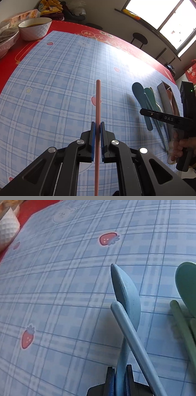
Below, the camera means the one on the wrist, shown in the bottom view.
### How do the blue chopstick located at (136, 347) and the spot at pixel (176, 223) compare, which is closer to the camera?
the blue chopstick located at (136, 347)

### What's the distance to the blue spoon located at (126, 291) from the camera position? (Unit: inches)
around 4.5 inches

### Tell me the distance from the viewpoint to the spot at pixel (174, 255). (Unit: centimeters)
around 15.5 centimeters

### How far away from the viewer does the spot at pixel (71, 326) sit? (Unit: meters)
around 0.171 meters

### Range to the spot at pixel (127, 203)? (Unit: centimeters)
around 23.9 centimeters

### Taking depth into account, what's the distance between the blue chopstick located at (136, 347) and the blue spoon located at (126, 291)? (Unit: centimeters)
around 3.8 centimeters

